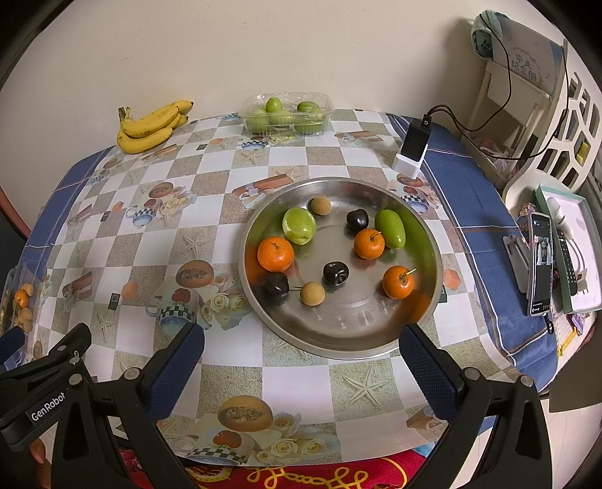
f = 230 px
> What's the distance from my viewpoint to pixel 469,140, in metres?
0.473
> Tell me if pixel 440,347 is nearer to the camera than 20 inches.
yes
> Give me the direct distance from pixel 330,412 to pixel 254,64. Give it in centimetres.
65.8
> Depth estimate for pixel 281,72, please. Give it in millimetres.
419
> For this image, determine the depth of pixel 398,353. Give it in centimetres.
21.8
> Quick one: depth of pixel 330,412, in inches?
7.3
